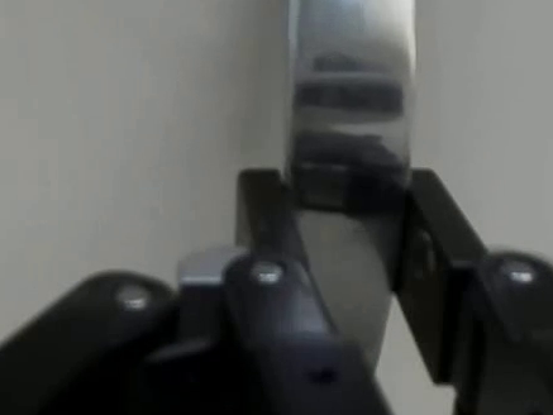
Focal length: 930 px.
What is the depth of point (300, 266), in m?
0.13
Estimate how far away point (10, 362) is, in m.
0.11
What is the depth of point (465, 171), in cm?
19.8
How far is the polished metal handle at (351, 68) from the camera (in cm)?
15.9
